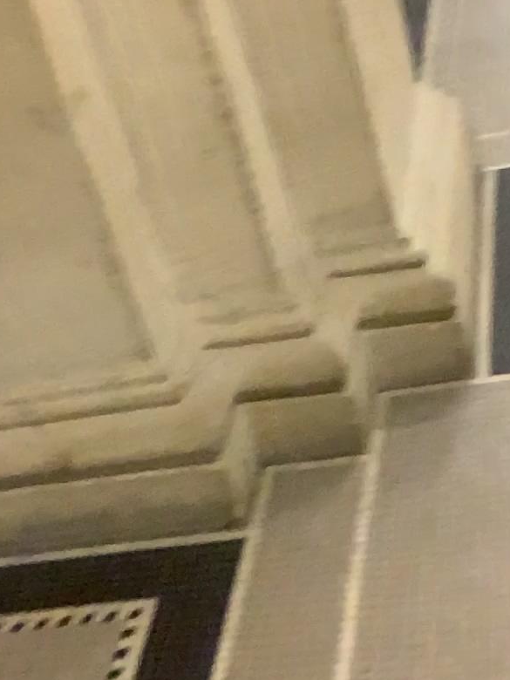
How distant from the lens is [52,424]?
2.23 metres

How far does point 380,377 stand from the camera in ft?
7.92

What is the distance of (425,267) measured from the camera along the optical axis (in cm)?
243

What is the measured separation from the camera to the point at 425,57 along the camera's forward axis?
3746 millimetres

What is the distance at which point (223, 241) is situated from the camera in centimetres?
223

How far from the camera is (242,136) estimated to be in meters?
2.18

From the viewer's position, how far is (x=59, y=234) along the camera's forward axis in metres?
2.09

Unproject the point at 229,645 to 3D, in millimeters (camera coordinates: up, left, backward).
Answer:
(-435, 36, -1996)

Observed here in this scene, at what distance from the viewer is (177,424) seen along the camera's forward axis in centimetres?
218

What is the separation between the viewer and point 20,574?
2.26 m
